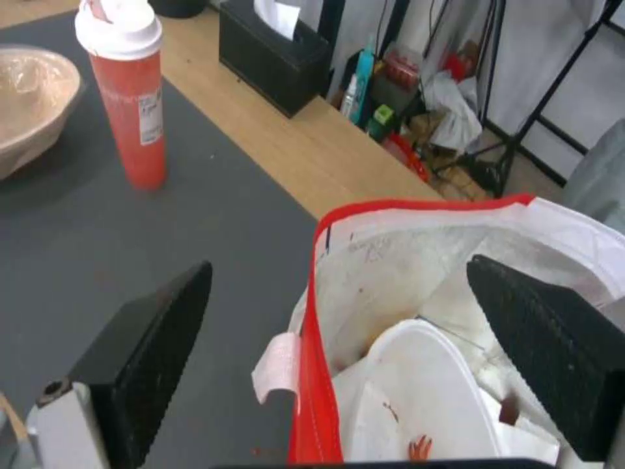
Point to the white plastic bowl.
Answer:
[430,397]

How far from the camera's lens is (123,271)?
0.419m

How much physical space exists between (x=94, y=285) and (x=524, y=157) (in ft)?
9.549

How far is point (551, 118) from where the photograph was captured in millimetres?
2377

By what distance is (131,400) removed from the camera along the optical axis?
75mm

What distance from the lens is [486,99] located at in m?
2.338

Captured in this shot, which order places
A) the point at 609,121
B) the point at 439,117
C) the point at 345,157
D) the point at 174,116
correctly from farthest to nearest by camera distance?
the point at 609,121
the point at 439,117
the point at 345,157
the point at 174,116

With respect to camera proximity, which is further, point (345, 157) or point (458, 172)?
point (458, 172)

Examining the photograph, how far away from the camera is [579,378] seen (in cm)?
7.3

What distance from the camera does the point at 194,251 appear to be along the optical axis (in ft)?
1.512

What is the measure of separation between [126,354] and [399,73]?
119.1 centimetres

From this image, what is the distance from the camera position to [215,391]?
0.380m

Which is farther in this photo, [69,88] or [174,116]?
[174,116]

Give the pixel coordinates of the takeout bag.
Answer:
(312, 326)

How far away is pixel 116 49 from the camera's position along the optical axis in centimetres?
34.4

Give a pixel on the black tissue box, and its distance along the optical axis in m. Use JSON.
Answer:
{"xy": [273, 55], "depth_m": 0.618}

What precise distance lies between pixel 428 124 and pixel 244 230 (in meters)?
1.536

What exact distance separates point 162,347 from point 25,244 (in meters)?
0.455

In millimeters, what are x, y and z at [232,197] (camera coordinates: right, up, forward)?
(-137, 50, 527)

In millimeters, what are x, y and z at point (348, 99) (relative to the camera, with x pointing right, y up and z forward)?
(107, 318, 976)
